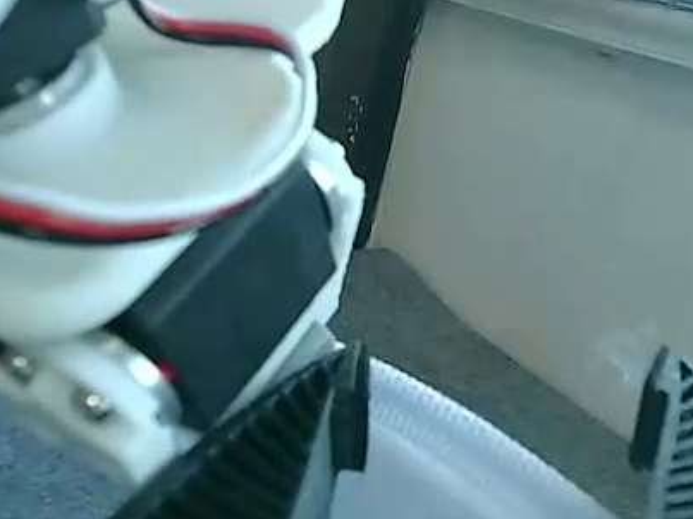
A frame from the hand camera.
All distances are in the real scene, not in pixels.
The vector from the spot at x=358, y=389 to the spot at x=282, y=196 has a length of 3.3 cm.
Seen from the camera, the spot at x=404, y=327 lies at a depth of 59.7 cm.
Judging by eye, the spot at x=174, y=191 is 8.8 cm from the camera.
A straight line from the spot at x=418, y=225 to the spot at x=174, y=191 would be 60.7 cm long.
The photo places the spot at x=16, y=313 at a depth of 8.5 cm.
The camera sees the spot at x=688, y=148 at a depth of 45.3 cm.
Measured from the camera, the spot at x=418, y=225 is 68.9 cm away.
